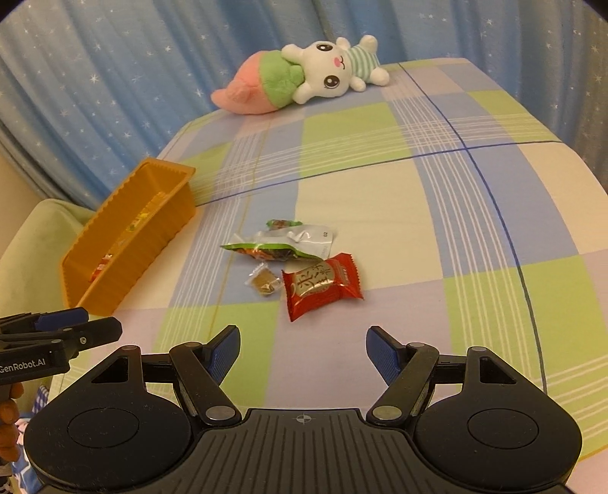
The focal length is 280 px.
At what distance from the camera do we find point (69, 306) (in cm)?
29.1

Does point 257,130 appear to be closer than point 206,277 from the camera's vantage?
No

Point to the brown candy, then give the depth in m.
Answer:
[263, 283], 0.269 m

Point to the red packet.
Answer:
(323, 286)

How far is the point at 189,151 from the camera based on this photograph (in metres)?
0.568

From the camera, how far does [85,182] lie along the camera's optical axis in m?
1.006

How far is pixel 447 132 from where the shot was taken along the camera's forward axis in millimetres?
320

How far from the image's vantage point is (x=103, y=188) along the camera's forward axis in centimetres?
104.3

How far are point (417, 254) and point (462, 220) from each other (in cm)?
6.2

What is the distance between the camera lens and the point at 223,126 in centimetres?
58.5

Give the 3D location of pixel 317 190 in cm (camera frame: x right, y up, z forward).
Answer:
(1.7, 8.8, 33.6)

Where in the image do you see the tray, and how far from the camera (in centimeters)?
[125,243], 31.1 centimeters

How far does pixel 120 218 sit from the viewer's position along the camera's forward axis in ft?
1.478

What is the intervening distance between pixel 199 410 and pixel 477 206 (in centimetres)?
28.8

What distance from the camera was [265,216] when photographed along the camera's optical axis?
1.122 ft

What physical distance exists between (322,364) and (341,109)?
42.0 centimetres

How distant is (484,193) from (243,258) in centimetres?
27.4

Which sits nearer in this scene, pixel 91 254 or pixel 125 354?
pixel 125 354

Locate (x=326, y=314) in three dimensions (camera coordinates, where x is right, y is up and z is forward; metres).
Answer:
(0.020, -0.044, 0.239)

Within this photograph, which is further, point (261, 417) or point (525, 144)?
point (525, 144)
